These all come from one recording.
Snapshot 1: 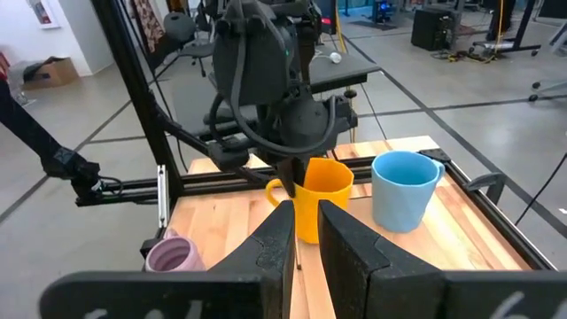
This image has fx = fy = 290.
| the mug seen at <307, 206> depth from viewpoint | 0.38 metres |
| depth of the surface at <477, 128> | 2.49 metres |
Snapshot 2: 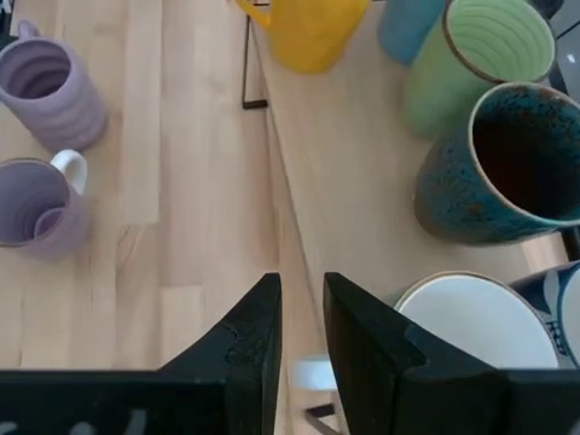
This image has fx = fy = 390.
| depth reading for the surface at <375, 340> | 0.07 metres |
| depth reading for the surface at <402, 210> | 0.35 metres |
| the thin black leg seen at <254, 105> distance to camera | 0.52 metres |
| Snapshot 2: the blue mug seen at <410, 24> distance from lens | 0.36 metres |
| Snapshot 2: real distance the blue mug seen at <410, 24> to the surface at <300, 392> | 0.38 metres |
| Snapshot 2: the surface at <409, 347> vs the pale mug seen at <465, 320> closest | the surface at <409, 347> |
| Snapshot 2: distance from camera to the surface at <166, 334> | 0.42 metres |
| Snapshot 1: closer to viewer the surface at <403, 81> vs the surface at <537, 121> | the surface at <537, 121> |
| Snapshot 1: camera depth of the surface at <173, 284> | 0.03 metres |
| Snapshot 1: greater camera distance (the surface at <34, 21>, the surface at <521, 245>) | the surface at <34, 21> |
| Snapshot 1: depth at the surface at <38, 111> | 3.87 metres |
